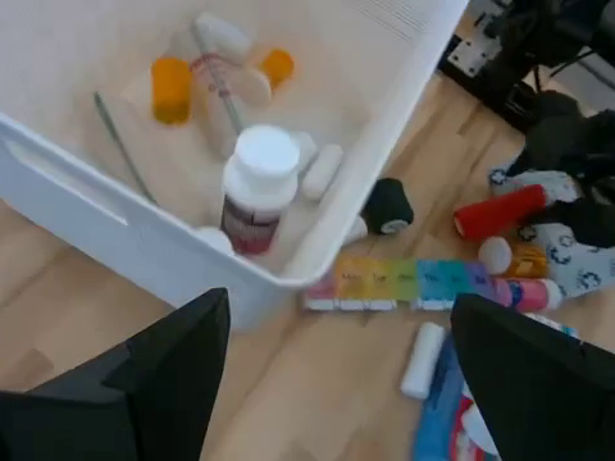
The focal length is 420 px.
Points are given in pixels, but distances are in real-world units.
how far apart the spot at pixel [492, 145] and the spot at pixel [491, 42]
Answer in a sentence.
The distance from the spot at pixel [492, 145] to the spot at pixel [491, 42] is 21.1 centimetres.
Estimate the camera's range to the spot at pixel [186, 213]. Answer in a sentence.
The photo places the spot at pixel [186, 213] at a depth of 39.8 centimetres.
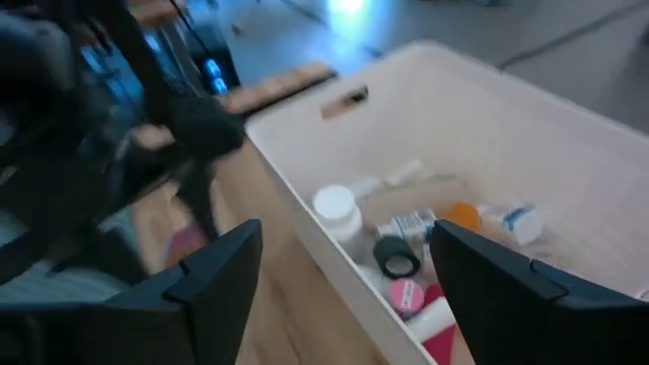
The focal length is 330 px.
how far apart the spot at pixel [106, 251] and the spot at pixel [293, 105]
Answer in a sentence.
The distance from the spot at pixel [106, 251] to the spot at pixel [293, 105] is 26.0 centimetres.
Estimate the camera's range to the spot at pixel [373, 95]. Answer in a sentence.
The photo places the spot at pixel [373, 95] at a depth of 47.4 centimetres.
